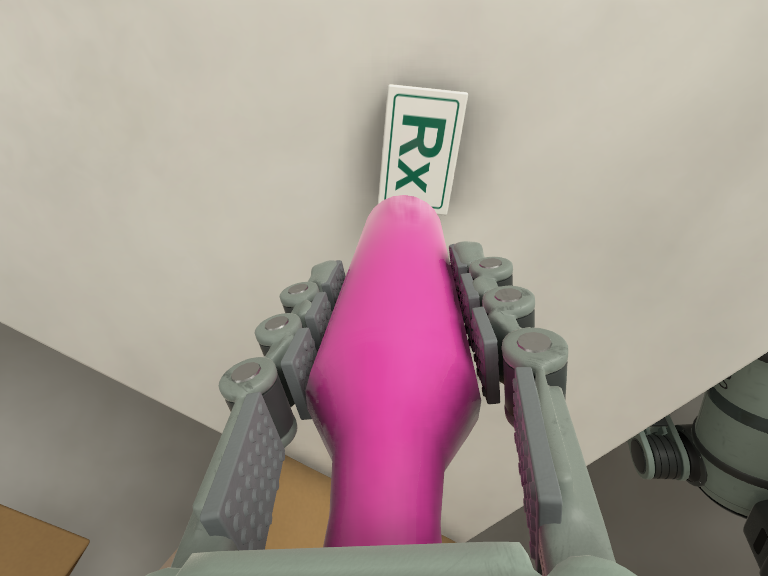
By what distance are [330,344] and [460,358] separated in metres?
0.03

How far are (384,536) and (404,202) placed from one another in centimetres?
16.7

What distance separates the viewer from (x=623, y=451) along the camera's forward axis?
1.32 meters

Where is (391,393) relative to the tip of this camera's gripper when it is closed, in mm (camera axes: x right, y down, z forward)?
(-4, 21, -67)

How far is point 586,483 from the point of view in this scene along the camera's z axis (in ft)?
0.21

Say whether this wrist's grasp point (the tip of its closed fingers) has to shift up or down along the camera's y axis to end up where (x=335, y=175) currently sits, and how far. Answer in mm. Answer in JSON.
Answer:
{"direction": "up", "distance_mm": 114}

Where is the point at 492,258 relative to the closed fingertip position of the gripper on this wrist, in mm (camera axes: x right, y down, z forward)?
(34, -13, -15)

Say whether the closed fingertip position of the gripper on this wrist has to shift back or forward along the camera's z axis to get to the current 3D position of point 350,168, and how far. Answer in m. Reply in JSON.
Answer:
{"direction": "forward", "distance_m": 0.213}

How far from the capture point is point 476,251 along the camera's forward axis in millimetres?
147

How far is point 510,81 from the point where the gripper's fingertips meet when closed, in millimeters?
269

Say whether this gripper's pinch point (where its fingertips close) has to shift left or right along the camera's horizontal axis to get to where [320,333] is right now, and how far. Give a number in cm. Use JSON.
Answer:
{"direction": "left", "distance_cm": 2.7}

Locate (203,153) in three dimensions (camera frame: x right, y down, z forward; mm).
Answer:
(-177, -132, 365)

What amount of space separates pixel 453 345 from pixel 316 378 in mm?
36

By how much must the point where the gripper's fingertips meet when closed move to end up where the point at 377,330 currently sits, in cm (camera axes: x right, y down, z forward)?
(-0.7, 0.8, -5.7)

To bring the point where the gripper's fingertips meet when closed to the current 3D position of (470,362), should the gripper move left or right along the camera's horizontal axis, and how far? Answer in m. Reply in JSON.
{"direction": "right", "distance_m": 0.018}

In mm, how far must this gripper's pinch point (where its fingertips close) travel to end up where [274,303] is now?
320

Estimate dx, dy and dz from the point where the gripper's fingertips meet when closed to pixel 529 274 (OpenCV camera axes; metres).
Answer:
(0.152, -0.017, 0.252)

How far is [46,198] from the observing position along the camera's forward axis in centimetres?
39.7

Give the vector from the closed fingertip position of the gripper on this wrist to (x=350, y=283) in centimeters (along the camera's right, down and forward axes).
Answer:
(-1.7, -0.4, -2.0)

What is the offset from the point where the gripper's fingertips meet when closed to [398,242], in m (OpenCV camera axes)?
(0.001, -0.021, -0.002)
